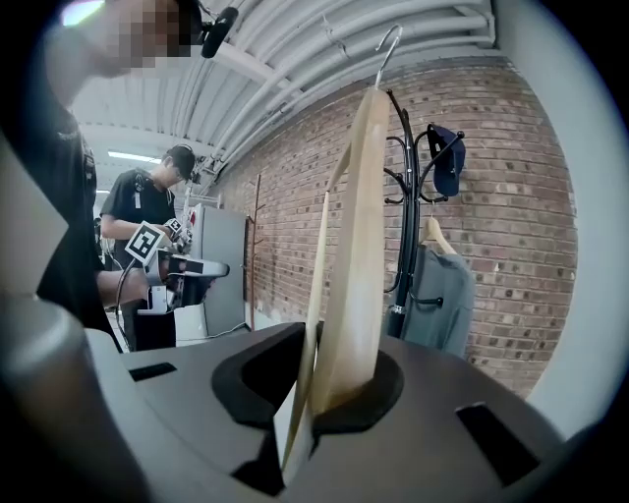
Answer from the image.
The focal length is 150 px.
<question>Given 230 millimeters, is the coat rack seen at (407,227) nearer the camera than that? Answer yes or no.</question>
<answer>No</answer>
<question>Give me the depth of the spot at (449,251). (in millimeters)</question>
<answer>Close to 309 millimeters.</answer>
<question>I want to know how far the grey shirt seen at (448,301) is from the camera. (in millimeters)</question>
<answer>Depth: 277 millimeters.</answer>
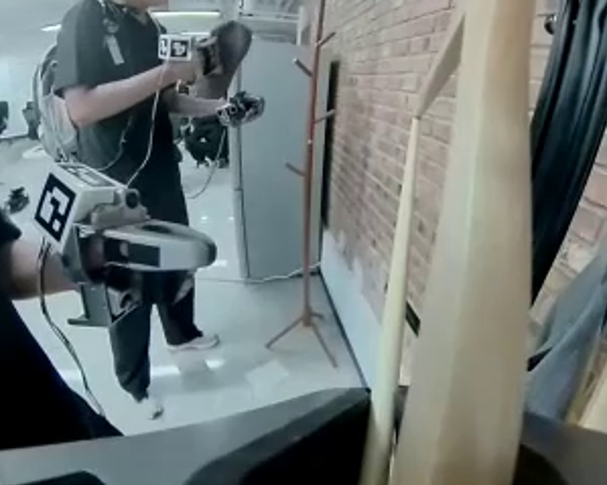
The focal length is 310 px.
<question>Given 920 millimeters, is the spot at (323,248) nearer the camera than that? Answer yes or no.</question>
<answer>No</answer>
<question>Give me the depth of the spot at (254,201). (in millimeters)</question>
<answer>Close to 1899 millimeters.</answer>
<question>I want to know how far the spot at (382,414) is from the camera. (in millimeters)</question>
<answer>Depth: 94 millimeters.</answer>
